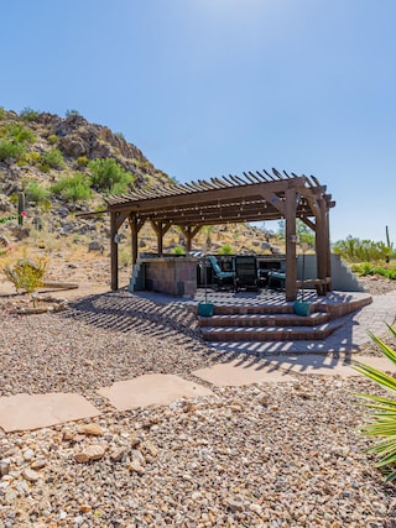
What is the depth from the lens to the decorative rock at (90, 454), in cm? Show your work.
Edges: (74, 456), (106, 449)
Real span parallel to the image plane ≈ 20.3 cm
Span in the image = sqrt((106 - 74)^2 + (456 - 449)^2) = 33 px
Focal length ≈ 350 px
Distance from the camera = focal length * real span / span in the image = 350 * 20.3 / 33 = 215.3 cm
